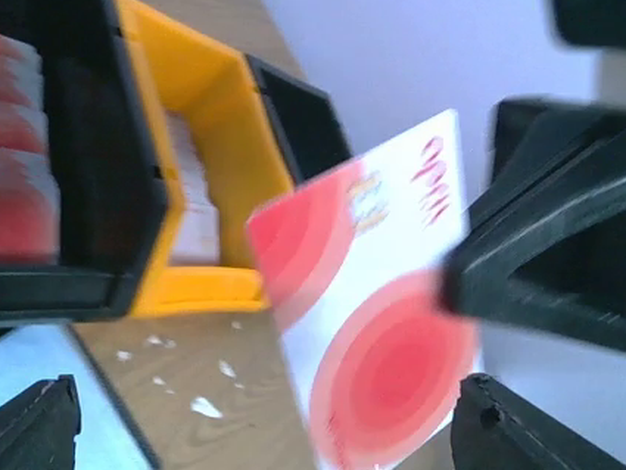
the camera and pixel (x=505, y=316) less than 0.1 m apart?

No

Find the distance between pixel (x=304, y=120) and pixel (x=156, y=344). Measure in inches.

10.0 in

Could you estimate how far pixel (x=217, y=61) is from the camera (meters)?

0.393 m

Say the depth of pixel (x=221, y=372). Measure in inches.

14.5 in

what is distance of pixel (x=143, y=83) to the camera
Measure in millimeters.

296 mm

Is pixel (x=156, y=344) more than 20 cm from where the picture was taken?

Yes

